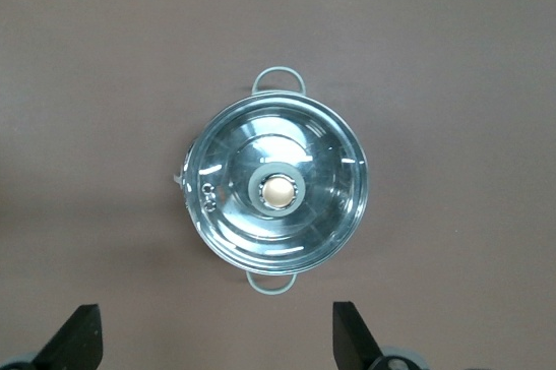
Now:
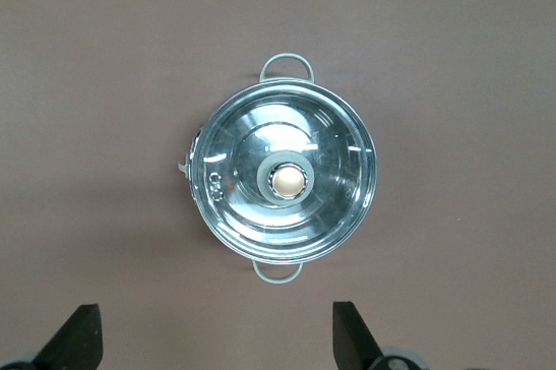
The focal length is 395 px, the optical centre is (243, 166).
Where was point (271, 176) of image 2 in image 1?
[262, 186]
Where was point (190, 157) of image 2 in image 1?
[184, 168]
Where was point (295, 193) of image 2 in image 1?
[285, 204]
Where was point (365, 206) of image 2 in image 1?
[357, 218]
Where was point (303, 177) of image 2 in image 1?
[293, 188]
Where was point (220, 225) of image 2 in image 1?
[213, 235]
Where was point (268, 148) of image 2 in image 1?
[263, 160]
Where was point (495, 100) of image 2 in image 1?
[489, 111]
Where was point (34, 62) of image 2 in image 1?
[36, 77]
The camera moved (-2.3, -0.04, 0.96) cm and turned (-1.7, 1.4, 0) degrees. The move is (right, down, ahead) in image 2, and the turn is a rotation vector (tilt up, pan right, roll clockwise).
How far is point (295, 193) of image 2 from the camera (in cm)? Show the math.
Match in image 1: (285, 204)
Lens distortion: small
Without the rotation = (285, 204) rotated by (1.7, -1.4, 0) degrees = (275, 192)
Shift in x = 275 - 295 = -20 px
Pixels from centre = 275 - 243 = 32 px
Depth = (focal length * move right - pixels from centre * move ahead) / shift = (395 * (-2.3) - 32 * 0.96) / (-20) = (-908.5 - 30.72) / (-20) = -939.22 / (-20) = 47.0 cm
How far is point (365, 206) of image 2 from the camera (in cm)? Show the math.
Match in image 1: (357, 218)
Lens distortion: small
Without the rotation = (357, 218) rotated by (1.7, -1.4, 0) degrees = (346, 206)
Shift in x = 346 - 365 = -19 px
Pixels from centre = 346 - 243 = 103 px
Depth = (focal length * move right - pixels from centre * move ahead) / shift = (395 * (-2.3) - 103 * 0.96) / (-19) = (-908.5 - 98.88) / (-19) = -1007.38 / (-19) = 53.0 cm
